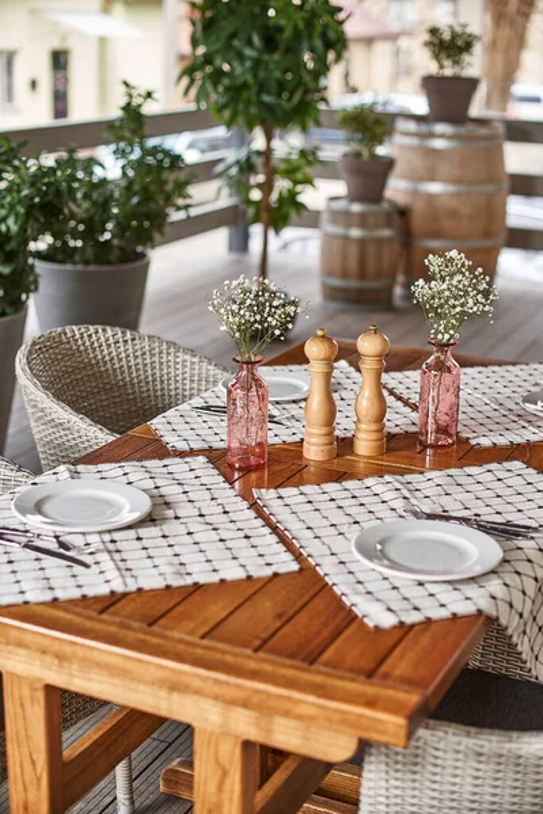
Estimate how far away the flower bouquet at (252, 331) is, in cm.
212.9
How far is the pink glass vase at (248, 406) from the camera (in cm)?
213.1
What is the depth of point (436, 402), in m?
2.266
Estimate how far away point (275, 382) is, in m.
2.594
